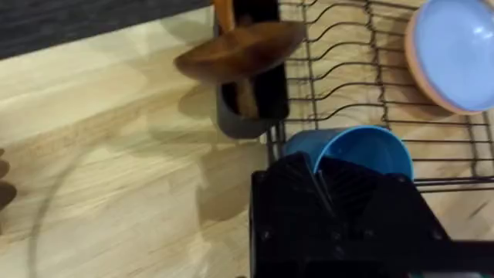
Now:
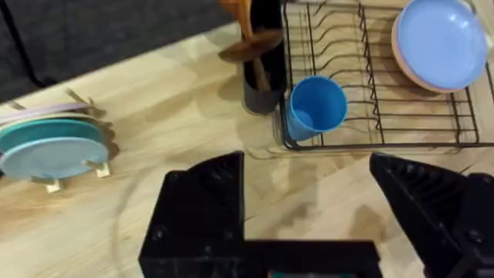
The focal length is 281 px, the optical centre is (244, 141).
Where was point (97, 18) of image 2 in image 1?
out of view
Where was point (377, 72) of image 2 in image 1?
[386, 85]
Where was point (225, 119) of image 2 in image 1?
[188, 144]
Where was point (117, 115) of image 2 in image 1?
[15, 137]
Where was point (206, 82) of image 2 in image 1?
[161, 89]
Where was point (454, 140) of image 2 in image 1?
[469, 173]
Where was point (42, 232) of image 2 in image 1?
out of view
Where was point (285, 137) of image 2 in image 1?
hidden
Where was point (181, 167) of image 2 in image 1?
[117, 219]
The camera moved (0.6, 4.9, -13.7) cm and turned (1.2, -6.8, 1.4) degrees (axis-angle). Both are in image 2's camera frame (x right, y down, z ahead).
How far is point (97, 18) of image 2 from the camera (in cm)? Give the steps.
Match in image 1: out of view, so can't triangulate
Depth by eye ≈ 138.8 cm
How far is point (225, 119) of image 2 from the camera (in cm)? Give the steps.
Match in image 1: (188, 144)
Lens distortion: small
With the camera's turn undone = (188, 144) rotated by (-1.2, 6.8, -1.4) degrees = (222, 151)
Shift in y = 151 − 119 = 32 px
Pixels from centre = 151 − 141 = 10 px
Depth = (focal length × move down − pixels from centre × move ahead) ÷ shift = (281 × 4.9 − 10 × (-13.7)) ÷ 32 = (1376.9 − (-137)) ÷ 32 = 1513.9 ÷ 32 = 47.3 cm
